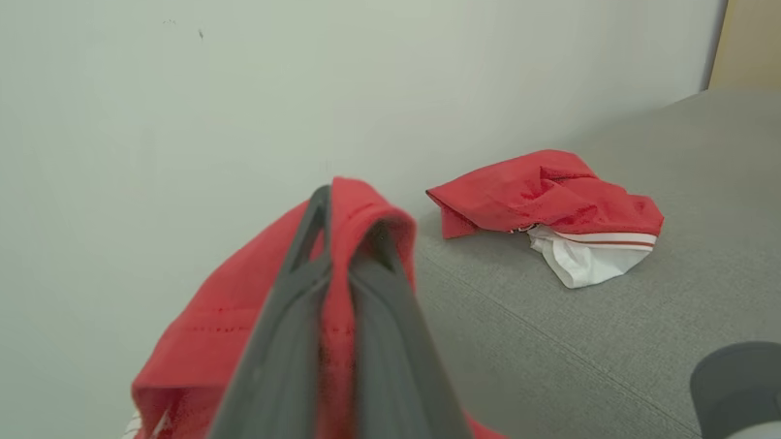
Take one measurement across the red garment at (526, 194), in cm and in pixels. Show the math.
Physical size ≈ 24.8 cm
Endpoints: (427, 191), (650, 199)
Apparent size = √((650 − 427)² + (199 − 191)²) = 223 px
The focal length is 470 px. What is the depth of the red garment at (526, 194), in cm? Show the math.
Depth = focal length × physical size ÷ apparent size = 470 × 24.8 ÷ 223 = 52.3 cm
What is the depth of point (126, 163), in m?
0.519
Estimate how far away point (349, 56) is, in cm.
64.0
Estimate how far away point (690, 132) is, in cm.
78.2
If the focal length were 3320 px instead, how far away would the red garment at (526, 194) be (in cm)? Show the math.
Depth = focal length × physical size ÷ apparent size = 3320 × 24.8 ÷ 223 = 369.2 cm
